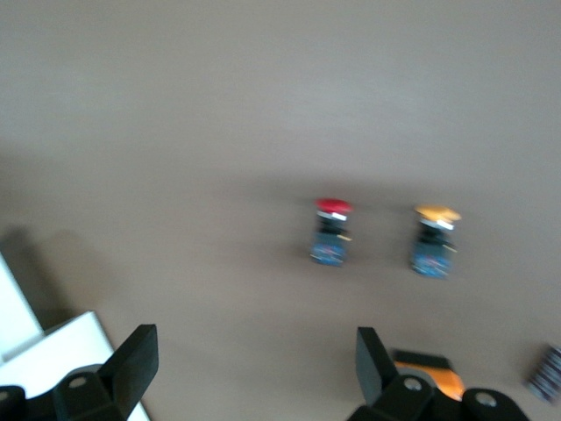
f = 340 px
Pixel column 534, row 126 is at a depth of 0.366 m.
The estimated depth of pixel column 420, row 262 from the camera is 0.397 m.
Of pixel column 522, row 31 and pixel column 319, row 391, the one farther from the camera is pixel column 319, row 391.
Pixel column 146, row 346 sits 0.139 m from the camera.
Of pixel column 417, row 373 and pixel column 159, row 262, the one sitting further away is pixel column 159, row 262.
A string stretched from pixel column 319, row 391 to pixel column 159, row 262 would measure 0.299 m.
Going straight from pixel column 417, row 373 to pixel column 534, row 126 covers 0.313 m.
